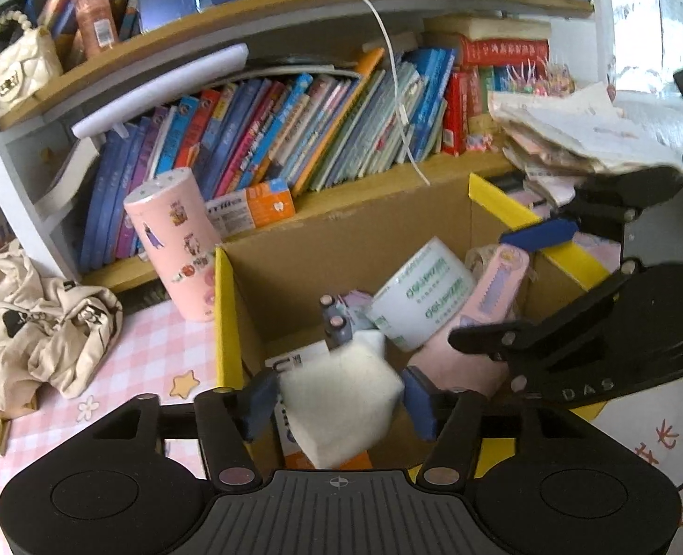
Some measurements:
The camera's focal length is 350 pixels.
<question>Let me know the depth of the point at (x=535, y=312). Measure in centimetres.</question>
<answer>25.6 cm</answer>
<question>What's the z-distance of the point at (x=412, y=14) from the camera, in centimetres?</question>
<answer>48.3 cm</answer>
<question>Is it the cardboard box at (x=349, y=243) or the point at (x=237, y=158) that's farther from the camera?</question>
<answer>the point at (x=237, y=158)</answer>
